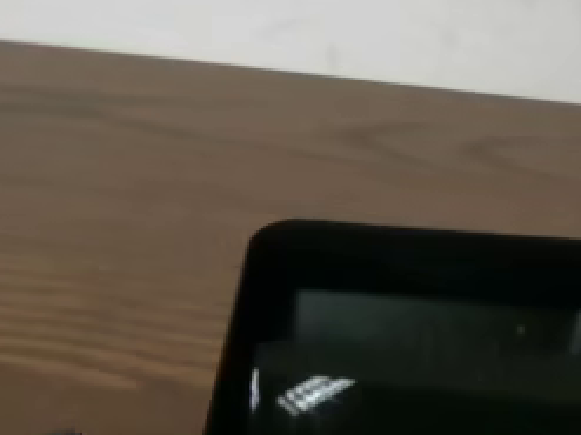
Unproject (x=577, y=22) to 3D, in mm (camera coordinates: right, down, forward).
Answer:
(209, -143, 531)

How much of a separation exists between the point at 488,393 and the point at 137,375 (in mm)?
148

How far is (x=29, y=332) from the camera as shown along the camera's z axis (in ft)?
1.16

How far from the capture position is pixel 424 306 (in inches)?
14.26

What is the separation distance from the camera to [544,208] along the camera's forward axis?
0.45 meters

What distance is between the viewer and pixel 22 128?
51.1cm

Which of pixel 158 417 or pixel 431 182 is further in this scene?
pixel 431 182

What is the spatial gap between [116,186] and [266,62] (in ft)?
0.61

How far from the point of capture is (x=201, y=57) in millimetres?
597

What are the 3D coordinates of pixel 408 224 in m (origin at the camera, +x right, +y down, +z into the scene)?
(0.067, 0.004, 0.428)

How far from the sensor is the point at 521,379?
1.076 feet

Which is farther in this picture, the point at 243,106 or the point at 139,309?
the point at 243,106

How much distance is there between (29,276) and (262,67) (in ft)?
0.89

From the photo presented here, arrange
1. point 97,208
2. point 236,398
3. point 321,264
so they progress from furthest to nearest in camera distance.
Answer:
1. point 97,208
2. point 321,264
3. point 236,398

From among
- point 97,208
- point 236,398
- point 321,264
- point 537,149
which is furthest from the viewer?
point 537,149

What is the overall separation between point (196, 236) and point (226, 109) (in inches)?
6.03

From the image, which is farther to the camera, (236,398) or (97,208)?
(97,208)

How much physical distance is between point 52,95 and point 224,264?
22.9cm

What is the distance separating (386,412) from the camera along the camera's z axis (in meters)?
0.31

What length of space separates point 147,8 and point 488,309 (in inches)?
14.12

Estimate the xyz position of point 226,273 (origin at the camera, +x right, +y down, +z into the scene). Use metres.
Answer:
(-0.030, 0.028, 0.391)

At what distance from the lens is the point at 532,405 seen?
0.32 meters

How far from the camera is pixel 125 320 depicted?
0.36m
